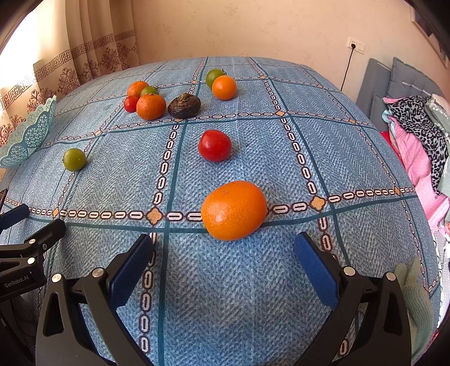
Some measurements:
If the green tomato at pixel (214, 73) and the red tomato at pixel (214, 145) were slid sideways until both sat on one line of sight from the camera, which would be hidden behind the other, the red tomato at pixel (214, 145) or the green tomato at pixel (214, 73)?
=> The green tomato
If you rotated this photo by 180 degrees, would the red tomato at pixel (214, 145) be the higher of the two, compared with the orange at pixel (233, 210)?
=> No
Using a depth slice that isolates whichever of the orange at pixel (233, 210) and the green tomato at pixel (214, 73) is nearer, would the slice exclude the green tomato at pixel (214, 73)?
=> Yes
